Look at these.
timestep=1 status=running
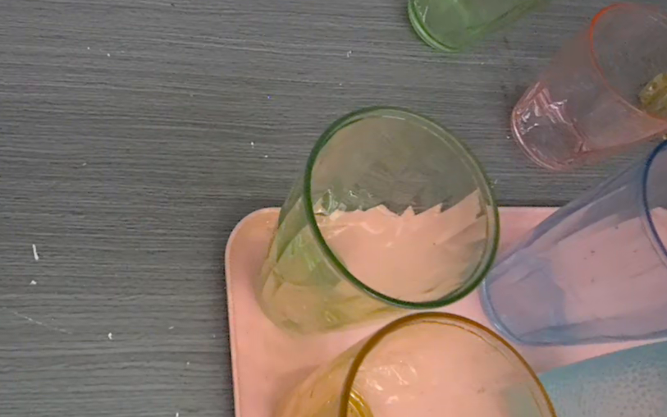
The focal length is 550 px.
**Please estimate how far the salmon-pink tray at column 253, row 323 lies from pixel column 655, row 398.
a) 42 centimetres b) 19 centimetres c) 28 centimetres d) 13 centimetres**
b

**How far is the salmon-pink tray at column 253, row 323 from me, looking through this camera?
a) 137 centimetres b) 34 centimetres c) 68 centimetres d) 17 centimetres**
b

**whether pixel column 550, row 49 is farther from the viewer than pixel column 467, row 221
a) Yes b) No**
a

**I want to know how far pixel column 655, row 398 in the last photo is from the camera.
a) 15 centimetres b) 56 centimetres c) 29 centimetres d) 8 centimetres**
c

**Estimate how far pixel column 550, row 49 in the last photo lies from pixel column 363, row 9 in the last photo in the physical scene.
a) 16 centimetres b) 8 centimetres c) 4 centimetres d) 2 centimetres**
a

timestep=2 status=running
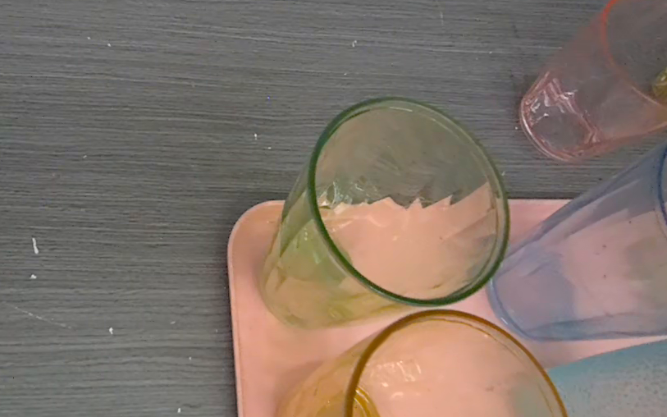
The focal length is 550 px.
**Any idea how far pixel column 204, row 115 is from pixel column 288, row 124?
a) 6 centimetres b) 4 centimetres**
a

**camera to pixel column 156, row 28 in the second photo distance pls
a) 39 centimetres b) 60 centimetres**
a

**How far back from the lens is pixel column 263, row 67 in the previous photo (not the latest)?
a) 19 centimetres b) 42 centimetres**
b

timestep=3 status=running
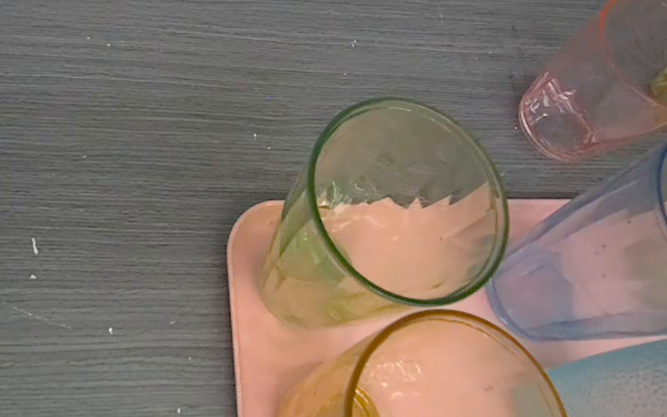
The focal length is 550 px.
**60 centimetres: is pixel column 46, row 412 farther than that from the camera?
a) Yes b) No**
b

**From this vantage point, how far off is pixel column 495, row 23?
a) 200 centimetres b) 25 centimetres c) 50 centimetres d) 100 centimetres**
c

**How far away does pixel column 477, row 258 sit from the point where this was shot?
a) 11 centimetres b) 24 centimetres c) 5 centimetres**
b

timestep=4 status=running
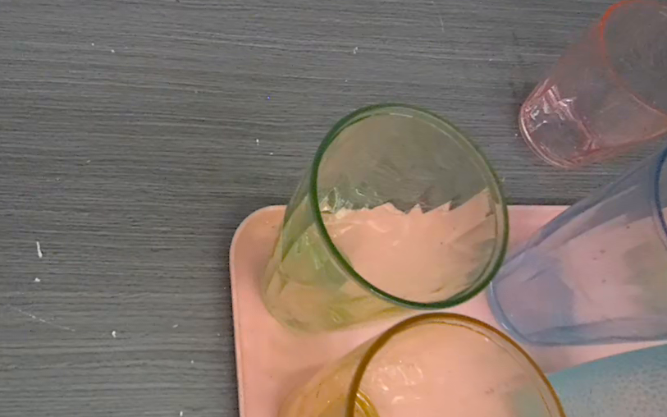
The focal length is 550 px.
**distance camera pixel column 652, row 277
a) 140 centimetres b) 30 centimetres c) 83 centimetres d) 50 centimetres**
b

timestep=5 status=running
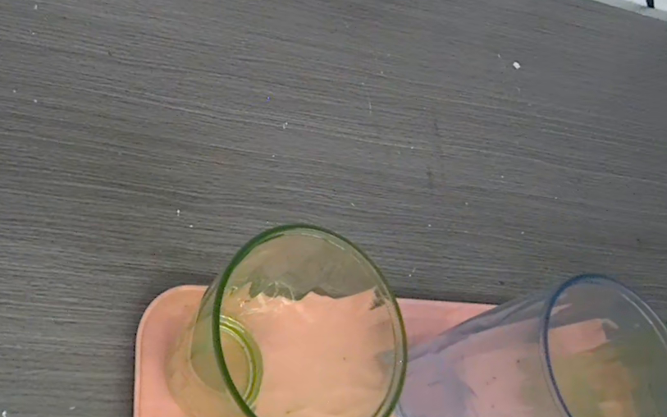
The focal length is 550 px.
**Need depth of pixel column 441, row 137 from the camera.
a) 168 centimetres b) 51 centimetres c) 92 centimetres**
b

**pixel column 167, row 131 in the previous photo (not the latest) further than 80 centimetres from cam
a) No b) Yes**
a

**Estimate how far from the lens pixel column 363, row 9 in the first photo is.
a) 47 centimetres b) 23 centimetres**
a

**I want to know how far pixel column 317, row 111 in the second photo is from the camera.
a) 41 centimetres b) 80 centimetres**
a

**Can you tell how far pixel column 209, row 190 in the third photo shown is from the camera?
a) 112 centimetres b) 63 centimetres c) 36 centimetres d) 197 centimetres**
c

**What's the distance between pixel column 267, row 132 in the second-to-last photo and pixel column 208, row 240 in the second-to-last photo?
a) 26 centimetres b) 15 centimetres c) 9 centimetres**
c

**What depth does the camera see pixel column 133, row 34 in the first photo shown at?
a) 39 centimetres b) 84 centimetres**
a

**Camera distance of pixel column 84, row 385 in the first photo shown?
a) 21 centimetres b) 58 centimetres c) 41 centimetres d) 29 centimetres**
d

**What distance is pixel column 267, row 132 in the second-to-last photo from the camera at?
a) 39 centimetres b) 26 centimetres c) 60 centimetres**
a

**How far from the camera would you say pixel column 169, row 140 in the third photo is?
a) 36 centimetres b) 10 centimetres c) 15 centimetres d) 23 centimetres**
a

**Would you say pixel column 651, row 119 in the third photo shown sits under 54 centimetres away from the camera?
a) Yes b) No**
a

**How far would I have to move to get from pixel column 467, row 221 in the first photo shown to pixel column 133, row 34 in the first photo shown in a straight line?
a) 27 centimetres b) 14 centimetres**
a

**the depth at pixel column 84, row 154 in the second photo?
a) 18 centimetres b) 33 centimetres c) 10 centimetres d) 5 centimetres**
b

